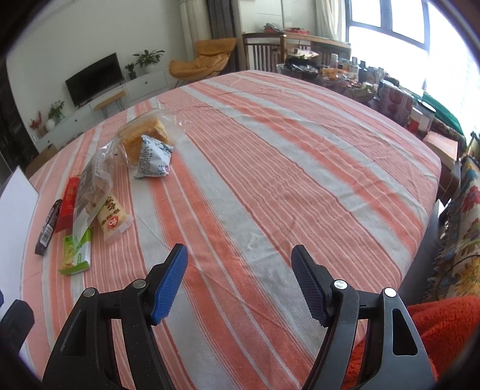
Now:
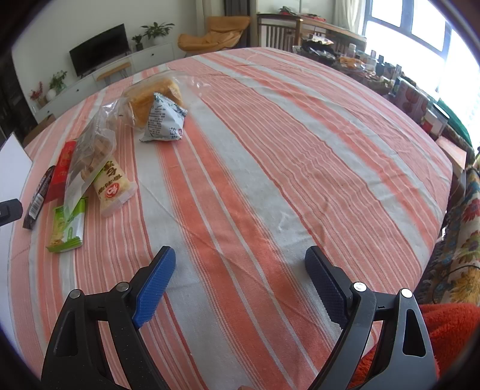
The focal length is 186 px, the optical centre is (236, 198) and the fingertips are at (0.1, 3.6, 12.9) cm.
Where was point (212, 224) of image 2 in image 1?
[194, 247]
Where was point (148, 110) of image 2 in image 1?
[138, 150]
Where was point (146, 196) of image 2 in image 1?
[141, 226]
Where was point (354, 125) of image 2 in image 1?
[329, 141]
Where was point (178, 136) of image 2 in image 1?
[165, 172]
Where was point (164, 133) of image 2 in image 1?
[153, 171]
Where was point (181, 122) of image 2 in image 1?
[168, 159]
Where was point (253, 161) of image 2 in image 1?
[228, 190]
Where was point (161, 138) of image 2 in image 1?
[151, 175]
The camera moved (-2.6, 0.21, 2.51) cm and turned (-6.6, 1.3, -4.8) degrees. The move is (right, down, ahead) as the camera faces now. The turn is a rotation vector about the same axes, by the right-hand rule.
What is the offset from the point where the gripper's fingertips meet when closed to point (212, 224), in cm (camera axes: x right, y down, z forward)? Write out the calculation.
In image 1: (194, 247)
Lens distortion: too large to triangulate
Estimated depth ≈ 13.2 cm
Right of the camera = (x - centre x) * depth / focal length = (212 - 236) * 13.2 / 186 = -1.7 cm
Down from the camera = (y - centre y) * depth / focal length = (224 - 198) * 13.2 / 186 = 1.8 cm
Offset = (right, down, depth) - fingertips = (-1.7, 1.8, 13.2) - (0.1, 3.6, 12.9) = (-1.8, -1.8, 0.3) cm
Between the fingers? maybe
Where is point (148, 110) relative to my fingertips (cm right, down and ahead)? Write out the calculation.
In image 1: (138, 150)
Lens distortion: too large to triangulate
Estimated depth ≈ 17.9 cm
Right of the camera ≈ -10.3 cm
Down from the camera ≈ -10.3 cm
Offset = (right, down, depth) - fingertips = (-10.3, -10.3, 17.9) - (0.1, 3.6, 12.9) = (-10.4, -13.9, 5.0) cm
Between the fingers? no
